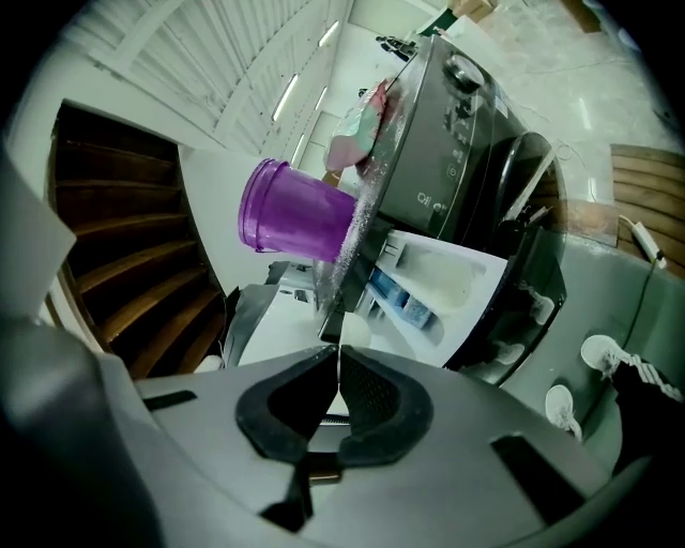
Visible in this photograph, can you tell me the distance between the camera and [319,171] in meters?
4.851

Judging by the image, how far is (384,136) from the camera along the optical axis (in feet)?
0.677

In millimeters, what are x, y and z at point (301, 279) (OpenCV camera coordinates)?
(-291, 86, 1128)

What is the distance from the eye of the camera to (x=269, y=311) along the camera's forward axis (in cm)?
45.5

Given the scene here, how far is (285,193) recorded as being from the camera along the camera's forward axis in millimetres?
212

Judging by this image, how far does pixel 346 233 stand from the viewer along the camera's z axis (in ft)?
0.824

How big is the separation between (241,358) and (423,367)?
477 mm

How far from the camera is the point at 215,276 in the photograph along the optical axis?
54.44 inches

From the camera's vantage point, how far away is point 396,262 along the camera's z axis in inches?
8.97

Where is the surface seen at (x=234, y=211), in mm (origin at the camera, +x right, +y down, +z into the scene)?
(-1015, -536, 1321)

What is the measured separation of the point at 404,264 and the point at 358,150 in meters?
0.231

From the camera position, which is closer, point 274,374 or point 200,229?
point 274,374

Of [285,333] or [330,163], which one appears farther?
[285,333]

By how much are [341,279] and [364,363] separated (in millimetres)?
133

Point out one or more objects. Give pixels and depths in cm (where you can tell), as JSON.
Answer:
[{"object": "dark washing machine", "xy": [451, 119]}, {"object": "purple cup", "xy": [294, 219], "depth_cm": 22.6}, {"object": "white detergent drawer", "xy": [460, 272]}]

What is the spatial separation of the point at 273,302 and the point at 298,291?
17.0 cm

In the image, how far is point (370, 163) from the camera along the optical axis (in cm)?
23.9
